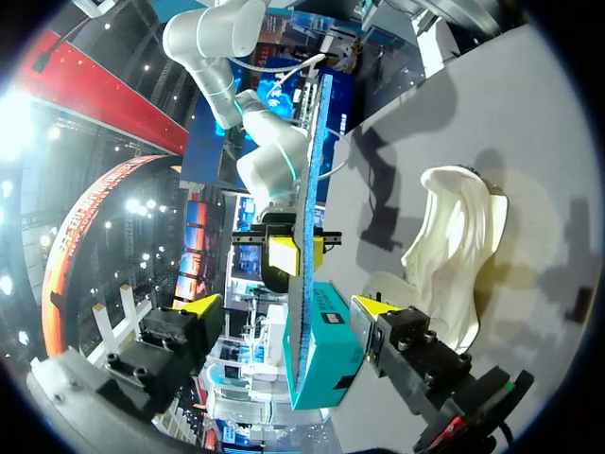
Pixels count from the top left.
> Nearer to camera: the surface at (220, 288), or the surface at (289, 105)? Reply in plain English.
Of the surface at (220, 288) and the surface at (289, 105), nearest the camera position is the surface at (289, 105).
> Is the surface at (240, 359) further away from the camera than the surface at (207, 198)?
No.
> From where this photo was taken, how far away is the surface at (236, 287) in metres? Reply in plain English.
The distance from the camera to the surface at (236, 287) is 5.59 m.
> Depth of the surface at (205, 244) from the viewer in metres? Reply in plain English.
From where the picture was taken, the surface at (205, 244) is about 5.38 m away.
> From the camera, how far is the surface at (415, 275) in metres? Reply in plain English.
Looking through the camera, the surface at (415, 275) is about 0.21 m away.
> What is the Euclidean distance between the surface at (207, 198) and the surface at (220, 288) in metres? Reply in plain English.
Measured in 3D, the distance from the surface at (207, 198) to the surface at (220, 288) is 2.66 m.
